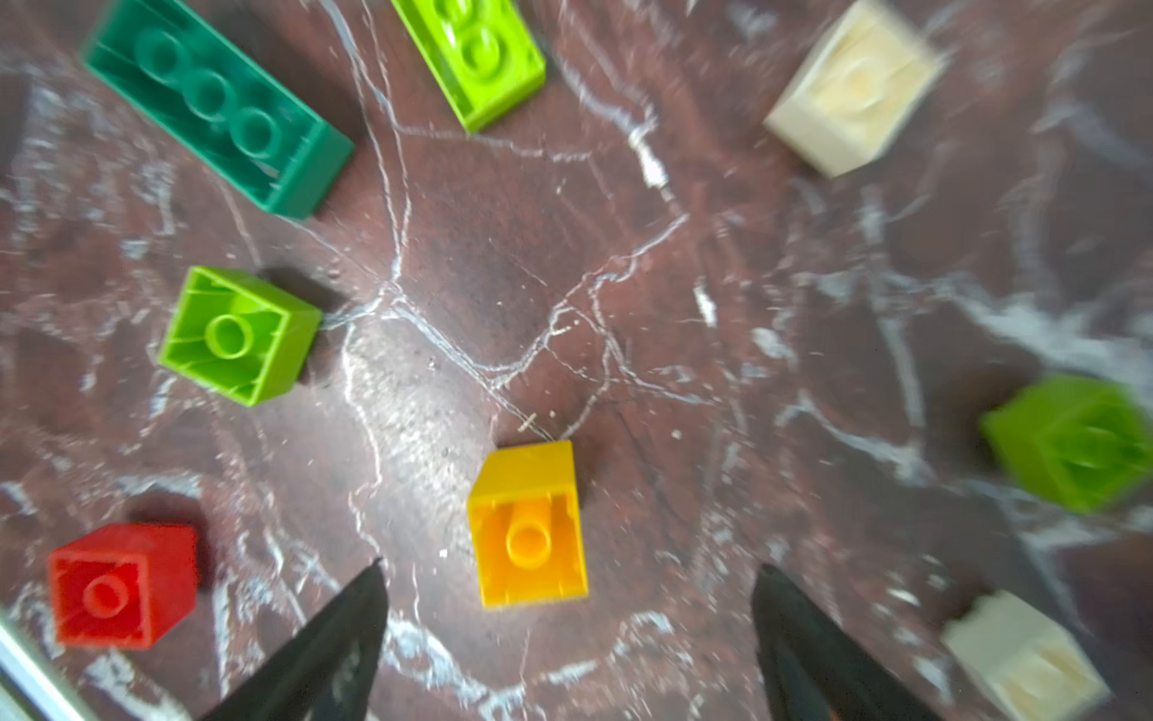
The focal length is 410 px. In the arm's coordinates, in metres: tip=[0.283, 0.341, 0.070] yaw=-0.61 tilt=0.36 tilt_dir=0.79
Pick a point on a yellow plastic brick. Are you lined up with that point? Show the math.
Yellow plastic brick: at (522, 499)
Where the gripper would land: (564, 526)
Error right in the image ≈ -0.012 m
Error up in the image ≈ 0.007 m
Image right, in the arm's axes = (cos(yaw), sin(yaw)) = (cos(-0.61), sin(-0.61)) = (0.820, -0.573)
Image up, in the arm's axes = (-sin(yaw), cos(yaw)) = (0.573, 0.820)
Move = error right × image right + error up × image up = -0.012 × (0.820, -0.573) + 0.007 × (0.573, 0.820) = (-0.006, 0.013) m
Target = tip + move = (0.283, 0.341) + (-0.006, 0.013) = (0.277, 0.354) m
Length of the move = √((-0.006)² + 0.013²) = 0.014 m
Lined up (within 0.02 m)? 0.014 < 0.02, so yes
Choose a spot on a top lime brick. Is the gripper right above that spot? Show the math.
Top lime brick: at (470, 36)
Where the gripper would land: (564, 526)
Error right in the image ≈ -0.029 m
Error up in the image ≈ 0.142 m
Image right, in the arm's axes = (cos(yaw), sin(yaw)) = (cos(-0.61), sin(-0.61)) = (0.820, -0.573)
Image up, in the arm's axes = (-sin(yaw), cos(yaw)) = (0.573, 0.820)
Move = error right × image right + error up × image up = -0.029 × (0.820, -0.573) + 0.142 × (0.573, 0.820) = (0.058, 0.133) m
Target = tip + move = (0.283, 0.341) + (0.058, 0.133) = (0.341, 0.474) m
Length of the move = √(0.058² + 0.133²) = 0.145 m
Lined up (within 0.02 m)? 0.145 ≥ 0.02, so no
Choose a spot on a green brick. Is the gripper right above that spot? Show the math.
Green brick: at (242, 331)
Where the gripper would land: (564, 526)
Error right in the image ≈ -0.106 m
Error up in the image ≈ 0.053 m
Image right, in the arm's axes = (cos(yaw), sin(yaw)) = (cos(-0.61), sin(-0.61)) = (0.820, -0.573)
Image up, in the arm's axes = (-sin(yaw), cos(yaw)) = (0.573, 0.820)
Move = error right × image right + error up × image up = -0.106 × (0.820, -0.573) + 0.053 × (0.573, 0.820) = (-0.057, 0.104) m
Target = tip + move = (0.283, 0.341) + (-0.057, 0.104) = (0.226, 0.445) m
Length of the move = √((-0.057)² + 0.104²) = 0.119 m
Lined up (within 0.02 m)? 0.119 ≥ 0.02, so no
